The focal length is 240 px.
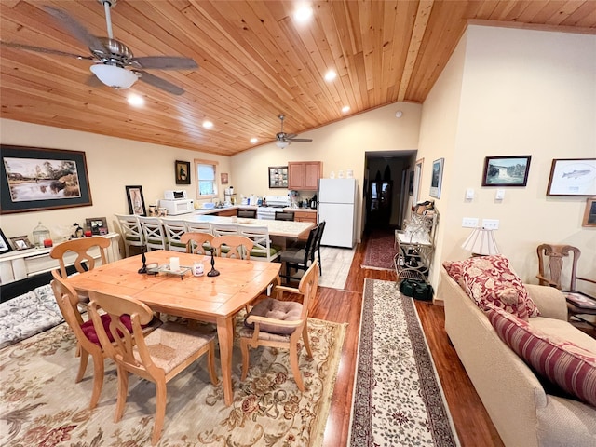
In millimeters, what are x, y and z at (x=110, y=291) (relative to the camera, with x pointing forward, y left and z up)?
(1803, 1404, -512)

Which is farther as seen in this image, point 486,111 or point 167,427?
point 486,111

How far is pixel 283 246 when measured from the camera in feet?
12.0

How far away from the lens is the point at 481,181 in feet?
8.61

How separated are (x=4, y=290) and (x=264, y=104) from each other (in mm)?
3857

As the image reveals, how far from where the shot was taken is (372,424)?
5.09 feet

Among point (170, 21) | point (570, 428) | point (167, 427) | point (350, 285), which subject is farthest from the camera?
point (350, 285)

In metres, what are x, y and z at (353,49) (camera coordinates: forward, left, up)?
(2.65, -0.61, 1.91)

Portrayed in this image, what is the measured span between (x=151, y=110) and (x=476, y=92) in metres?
3.91

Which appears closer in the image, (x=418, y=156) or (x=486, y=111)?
(x=486, y=111)

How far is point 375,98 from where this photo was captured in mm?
4680

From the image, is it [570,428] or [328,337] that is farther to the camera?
[328,337]

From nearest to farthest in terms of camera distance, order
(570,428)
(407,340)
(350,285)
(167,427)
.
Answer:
(570,428)
(167,427)
(407,340)
(350,285)

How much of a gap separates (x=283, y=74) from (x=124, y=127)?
2.60m

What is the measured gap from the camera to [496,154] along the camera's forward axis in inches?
100

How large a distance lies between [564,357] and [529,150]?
2.30m

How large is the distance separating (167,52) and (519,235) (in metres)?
4.01

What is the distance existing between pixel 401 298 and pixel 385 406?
66.8 inches

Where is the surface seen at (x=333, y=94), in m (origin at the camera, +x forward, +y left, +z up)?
(3.92, -0.58, 2.10)

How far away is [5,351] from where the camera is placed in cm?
213

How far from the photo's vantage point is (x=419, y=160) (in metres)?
4.70

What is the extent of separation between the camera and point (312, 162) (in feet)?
19.5

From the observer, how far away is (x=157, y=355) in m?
1.55
